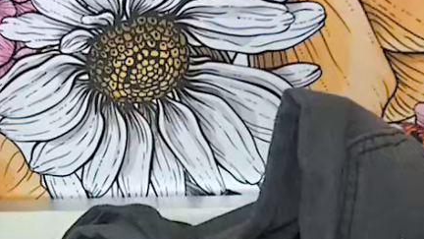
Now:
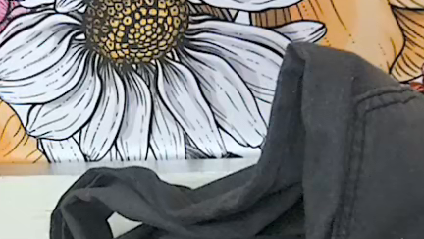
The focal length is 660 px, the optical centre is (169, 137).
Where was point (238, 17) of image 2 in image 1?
[237, 59]
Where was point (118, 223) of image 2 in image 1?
out of view
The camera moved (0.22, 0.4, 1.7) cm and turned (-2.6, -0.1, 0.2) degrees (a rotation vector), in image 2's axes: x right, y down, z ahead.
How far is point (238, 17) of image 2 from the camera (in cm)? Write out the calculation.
In image 1: (237, 59)
Lens distortion: small, but non-square pixels can throw off triangulation
Depth: about 55.2 cm
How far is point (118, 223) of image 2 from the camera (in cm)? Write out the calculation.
In image 1: out of view, so can't triangulate
Depth: about 50.9 cm
